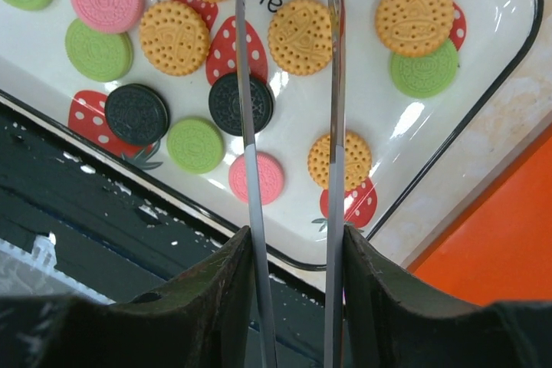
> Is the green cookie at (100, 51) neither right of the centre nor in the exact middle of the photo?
Yes.
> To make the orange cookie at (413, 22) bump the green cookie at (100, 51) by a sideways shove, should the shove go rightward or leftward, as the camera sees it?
Leftward.
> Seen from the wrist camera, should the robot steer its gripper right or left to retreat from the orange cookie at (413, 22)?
Left.
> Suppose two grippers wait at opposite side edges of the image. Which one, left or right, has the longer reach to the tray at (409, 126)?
Left.
